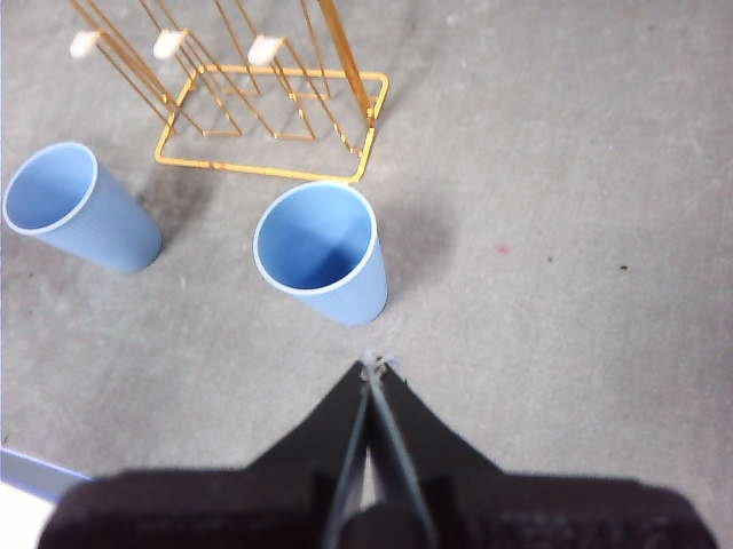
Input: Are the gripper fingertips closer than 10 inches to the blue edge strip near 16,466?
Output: Nope
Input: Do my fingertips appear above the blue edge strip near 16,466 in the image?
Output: Yep
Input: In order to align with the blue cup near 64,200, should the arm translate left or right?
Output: left
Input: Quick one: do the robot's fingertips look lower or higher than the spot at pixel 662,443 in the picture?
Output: Higher
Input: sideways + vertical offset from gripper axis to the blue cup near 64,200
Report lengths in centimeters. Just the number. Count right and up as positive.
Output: (-26.9, -3.2)
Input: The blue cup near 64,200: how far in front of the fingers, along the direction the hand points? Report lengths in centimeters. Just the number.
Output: 32.9
